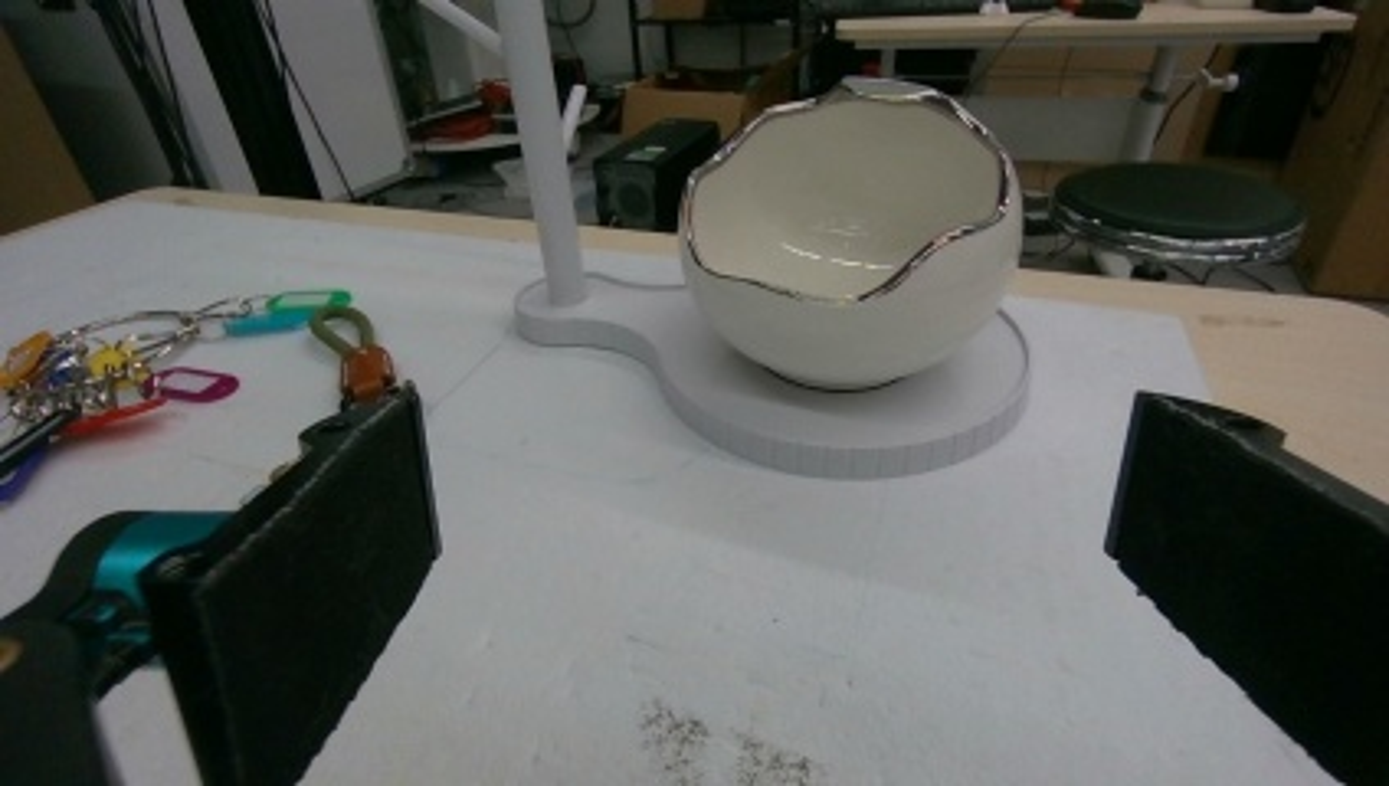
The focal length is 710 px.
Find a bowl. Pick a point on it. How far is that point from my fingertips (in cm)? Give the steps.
Where the fingertips would meet: pixel (750, 433), depth ≈ 11.2 cm
Bowl: pixel (850, 207), depth ≈ 32.9 cm
Forward = object depth − fingertip depth = 32.9 − 11.2 = 21.7 cm
Right of the fingertips ≈ 6.3 cm
Down from the fingertips ≈ -9.2 cm
Distance = √(forward² + right² + down²) = √(21.7² + 6.3² + (-9.2)²) = 24.4 cm
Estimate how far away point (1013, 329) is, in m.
0.331
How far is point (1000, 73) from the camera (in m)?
2.032
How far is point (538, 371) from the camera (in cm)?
34.4
